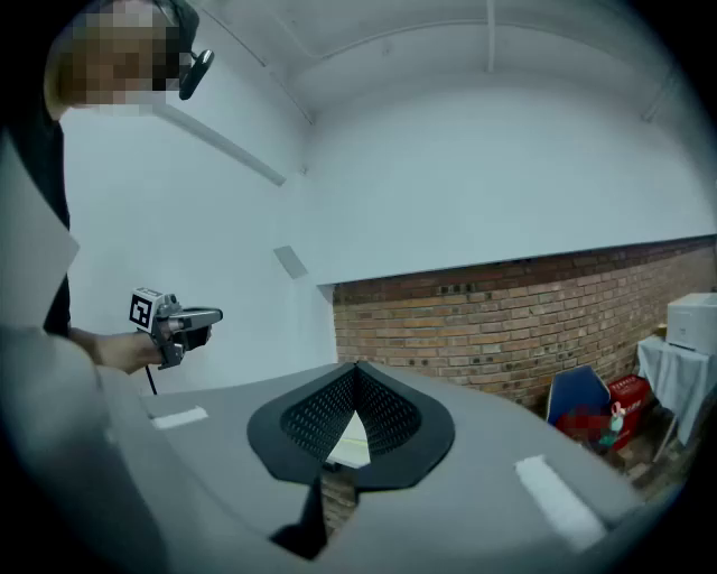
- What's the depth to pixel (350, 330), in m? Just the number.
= 1.114
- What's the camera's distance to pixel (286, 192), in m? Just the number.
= 1.000
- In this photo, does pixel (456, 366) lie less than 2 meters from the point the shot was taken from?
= Yes
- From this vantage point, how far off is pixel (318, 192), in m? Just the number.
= 1.117
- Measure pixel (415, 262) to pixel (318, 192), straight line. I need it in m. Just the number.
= 0.846
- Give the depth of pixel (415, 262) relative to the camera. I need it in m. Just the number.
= 0.826
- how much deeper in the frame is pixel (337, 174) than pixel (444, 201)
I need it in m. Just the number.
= 0.284
